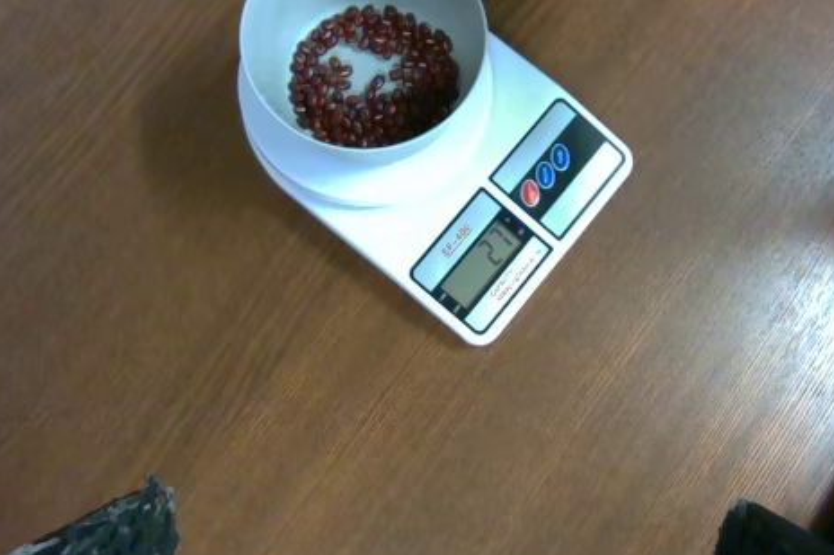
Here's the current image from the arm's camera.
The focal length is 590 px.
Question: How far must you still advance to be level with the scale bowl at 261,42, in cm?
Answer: 25.3

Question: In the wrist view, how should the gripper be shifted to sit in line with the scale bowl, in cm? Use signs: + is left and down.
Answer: (9.8, -7.1)

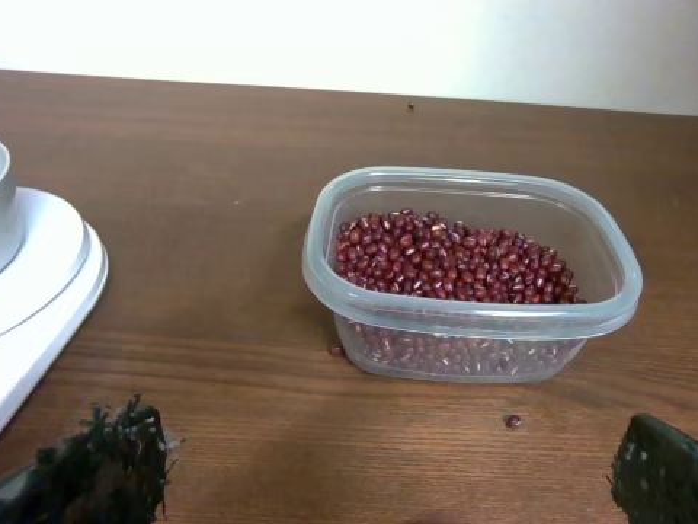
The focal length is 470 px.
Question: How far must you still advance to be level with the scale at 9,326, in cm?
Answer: 12.0

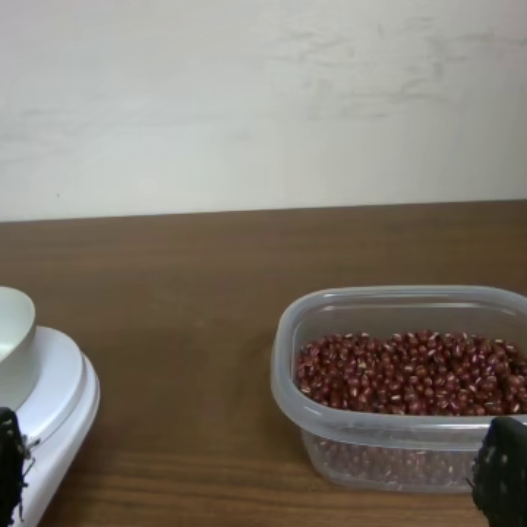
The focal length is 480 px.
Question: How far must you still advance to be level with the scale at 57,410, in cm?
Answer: 15.5

